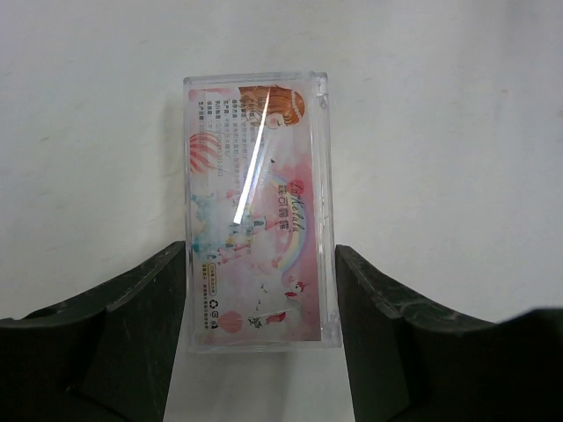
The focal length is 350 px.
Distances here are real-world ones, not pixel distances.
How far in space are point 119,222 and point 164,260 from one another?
52 millimetres

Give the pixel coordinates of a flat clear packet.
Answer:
[257,212]

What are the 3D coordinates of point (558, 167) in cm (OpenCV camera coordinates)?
(18.7, -3.1, 22.6)

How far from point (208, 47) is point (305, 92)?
0.067 meters

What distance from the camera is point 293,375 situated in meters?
0.170

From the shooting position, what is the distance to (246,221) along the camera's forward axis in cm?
13.8

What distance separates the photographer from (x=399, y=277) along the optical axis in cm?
19.0

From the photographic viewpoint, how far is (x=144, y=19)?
6.75 inches

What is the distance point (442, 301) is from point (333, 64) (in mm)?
147

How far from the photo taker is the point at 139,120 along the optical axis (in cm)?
16.6

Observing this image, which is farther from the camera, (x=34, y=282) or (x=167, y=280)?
(x=34, y=282)

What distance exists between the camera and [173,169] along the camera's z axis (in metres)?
0.167

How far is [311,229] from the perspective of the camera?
14.0cm

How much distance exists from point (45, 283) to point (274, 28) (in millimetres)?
170

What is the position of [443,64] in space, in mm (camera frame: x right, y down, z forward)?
(105, -93, 212)

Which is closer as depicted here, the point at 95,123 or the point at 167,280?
the point at 167,280

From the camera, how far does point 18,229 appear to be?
0.487 feet

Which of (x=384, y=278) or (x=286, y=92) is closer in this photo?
(x=384, y=278)
